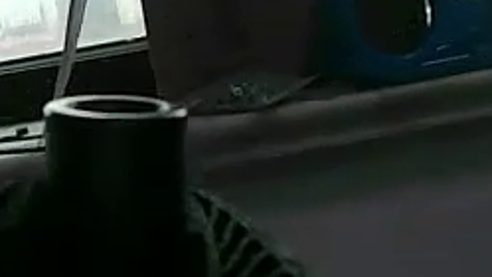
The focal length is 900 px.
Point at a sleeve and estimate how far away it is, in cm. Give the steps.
Pixel: (117, 254)
Opposite edges: (31, 239), (188, 247)
Size in the image = √((188 - 31)² + (247 - 239)²) = 157 px
Physical size ≈ 2.3 cm
Depth = focal length × physical size / size in the image = 900 × 2.3 / 157 = 13.2 cm
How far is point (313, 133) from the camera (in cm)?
54.5
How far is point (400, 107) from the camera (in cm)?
55.0
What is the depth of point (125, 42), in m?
0.744
